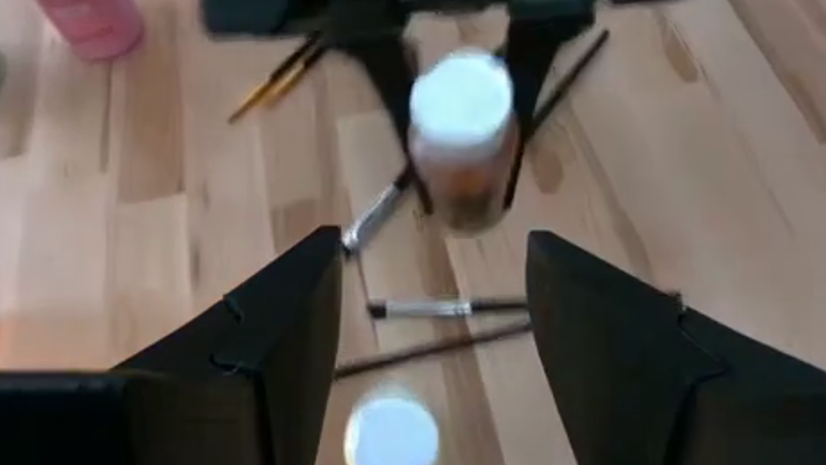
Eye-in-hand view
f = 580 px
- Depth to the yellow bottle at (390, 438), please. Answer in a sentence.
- The yellow bottle at (390, 438) lies at roughly 17.0 centimeters from the camera.
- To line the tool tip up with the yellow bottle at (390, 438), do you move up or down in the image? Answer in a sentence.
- For pointing at the yellow bottle at (390, 438), the required shift in the wrist image is down.
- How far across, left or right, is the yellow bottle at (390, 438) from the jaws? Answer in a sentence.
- The left-right offset of the yellow bottle at (390, 438) with respect to the end effector is 0.9 centimeters left.
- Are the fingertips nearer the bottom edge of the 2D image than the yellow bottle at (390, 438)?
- No.
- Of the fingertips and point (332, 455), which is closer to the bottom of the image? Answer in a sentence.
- Point (332, 455) is closer to the bottom edge than the fingertips.
